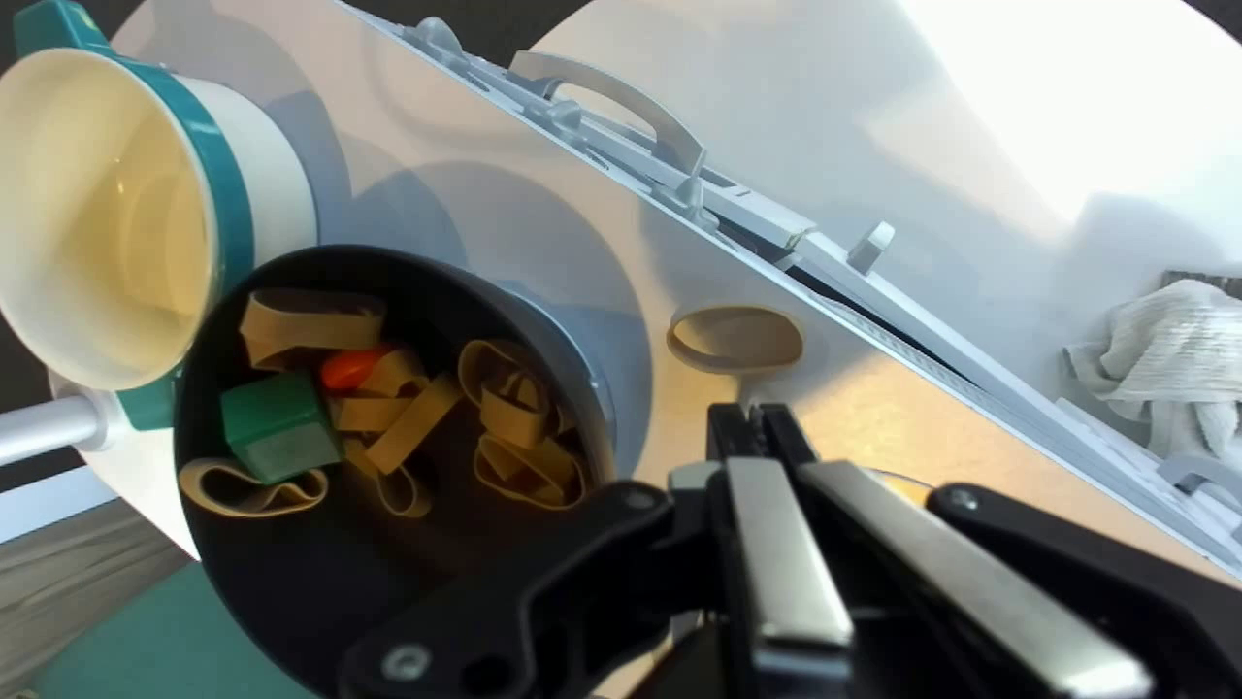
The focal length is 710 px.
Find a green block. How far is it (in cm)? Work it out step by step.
Pixel: (277, 425)
Opposite edges: (262, 380), (294, 475)
Size in pixels = √((294 - 262)² + (475 - 380)²) = 100 px
Physical size ≈ 3.9 cm
Depth = focal length · physical size / size in pixels = 710 · 3.9 / 100 = 27.7 cm
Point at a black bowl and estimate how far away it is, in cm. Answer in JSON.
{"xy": [330, 566], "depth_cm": 29.4}
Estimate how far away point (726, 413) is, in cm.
15.5
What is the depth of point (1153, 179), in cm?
60.5
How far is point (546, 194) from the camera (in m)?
0.29
